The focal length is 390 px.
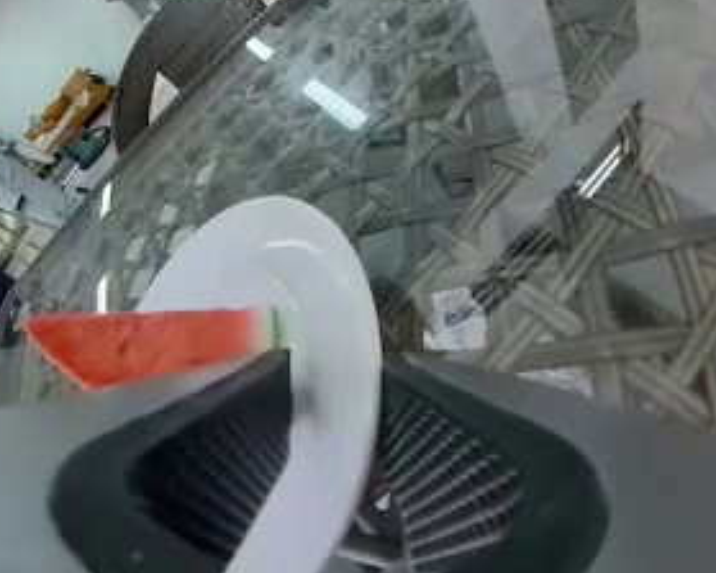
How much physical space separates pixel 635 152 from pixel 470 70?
8.8 centimetres

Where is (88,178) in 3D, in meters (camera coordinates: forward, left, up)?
(3.208, 2.642, 0.901)

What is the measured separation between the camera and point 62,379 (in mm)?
236

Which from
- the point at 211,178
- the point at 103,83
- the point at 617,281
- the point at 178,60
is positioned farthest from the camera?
the point at 103,83

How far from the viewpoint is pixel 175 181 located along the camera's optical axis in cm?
26.7

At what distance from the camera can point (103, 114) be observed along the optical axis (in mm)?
3939

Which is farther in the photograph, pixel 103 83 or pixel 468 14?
pixel 103 83

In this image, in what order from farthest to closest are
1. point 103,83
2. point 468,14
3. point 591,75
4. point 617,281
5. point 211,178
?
point 103,83 > point 211,178 > point 468,14 > point 591,75 > point 617,281

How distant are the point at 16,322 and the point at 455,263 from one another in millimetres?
413

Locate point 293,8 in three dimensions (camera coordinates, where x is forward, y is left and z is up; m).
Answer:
(0.289, 0.058, 0.249)

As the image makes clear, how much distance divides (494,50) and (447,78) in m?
0.027

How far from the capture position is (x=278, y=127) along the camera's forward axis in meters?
0.227

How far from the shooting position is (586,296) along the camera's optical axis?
11.1cm

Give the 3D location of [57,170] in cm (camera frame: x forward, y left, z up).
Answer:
(336.0, 321.5, 102.7)

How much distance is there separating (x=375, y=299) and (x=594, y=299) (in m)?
0.075

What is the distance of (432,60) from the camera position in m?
0.179

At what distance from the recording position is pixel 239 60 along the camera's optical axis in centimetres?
29.6

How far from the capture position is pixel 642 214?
0.107 meters

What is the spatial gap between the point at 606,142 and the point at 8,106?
5.692 m

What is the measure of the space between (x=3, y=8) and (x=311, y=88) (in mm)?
5454

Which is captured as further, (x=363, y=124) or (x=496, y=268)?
(x=363, y=124)

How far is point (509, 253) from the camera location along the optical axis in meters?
0.128

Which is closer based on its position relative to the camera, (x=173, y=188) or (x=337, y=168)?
(x=337, y=168)
